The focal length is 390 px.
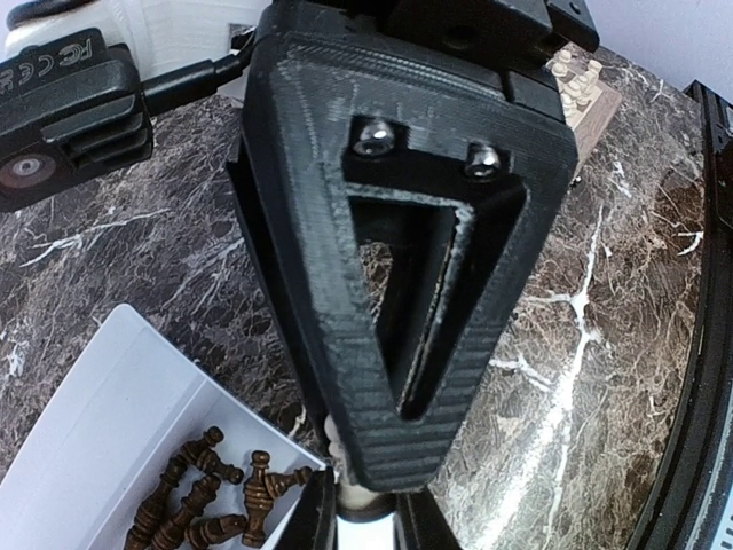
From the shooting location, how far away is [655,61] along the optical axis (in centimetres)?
42.0

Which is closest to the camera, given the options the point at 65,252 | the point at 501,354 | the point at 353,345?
the point at 353,345

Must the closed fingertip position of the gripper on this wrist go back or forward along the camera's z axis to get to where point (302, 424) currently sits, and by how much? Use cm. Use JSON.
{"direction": "forward", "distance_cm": 13.1}

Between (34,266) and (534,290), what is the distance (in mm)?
421

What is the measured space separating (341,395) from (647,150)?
1.402ft

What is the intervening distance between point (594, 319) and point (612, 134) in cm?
21.4

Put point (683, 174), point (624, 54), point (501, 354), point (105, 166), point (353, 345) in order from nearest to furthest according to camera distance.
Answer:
point (353, 345) < point (105, 166) < point (501, 354) < point (683, 174) < point (624, 54)

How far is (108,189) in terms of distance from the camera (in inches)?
12.19

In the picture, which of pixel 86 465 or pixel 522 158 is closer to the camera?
pixel 522 158

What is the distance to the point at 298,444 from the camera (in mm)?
218

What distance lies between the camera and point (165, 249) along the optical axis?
0.279 m

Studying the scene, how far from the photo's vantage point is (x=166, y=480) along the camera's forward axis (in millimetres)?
196

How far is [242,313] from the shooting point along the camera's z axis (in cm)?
25.6

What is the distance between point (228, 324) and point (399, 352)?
199 millimetres

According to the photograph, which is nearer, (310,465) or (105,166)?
(105,166)

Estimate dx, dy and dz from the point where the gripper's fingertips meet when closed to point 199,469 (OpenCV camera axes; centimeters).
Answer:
(-9.4, 5.9, 10.6)

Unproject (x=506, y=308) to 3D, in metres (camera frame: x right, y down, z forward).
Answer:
(0.028, 0.006, 0.070)

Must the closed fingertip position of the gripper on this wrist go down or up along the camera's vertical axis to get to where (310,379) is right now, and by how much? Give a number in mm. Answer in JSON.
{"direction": "up", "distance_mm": 28}

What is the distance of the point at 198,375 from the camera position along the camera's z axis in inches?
9.27

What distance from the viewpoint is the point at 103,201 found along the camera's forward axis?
30.4 centimetres

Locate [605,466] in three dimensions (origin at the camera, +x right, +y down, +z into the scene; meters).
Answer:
(0.163, 0.125, 0.201)

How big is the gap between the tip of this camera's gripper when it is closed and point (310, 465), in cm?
13.6

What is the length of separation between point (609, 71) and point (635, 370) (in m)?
0.380

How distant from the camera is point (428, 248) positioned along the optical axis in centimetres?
8.0

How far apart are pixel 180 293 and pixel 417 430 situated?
0.786ft

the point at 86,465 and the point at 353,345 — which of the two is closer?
the point at 353,345

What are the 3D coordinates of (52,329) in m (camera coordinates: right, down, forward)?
(-0.247, 0.043, 0.251)
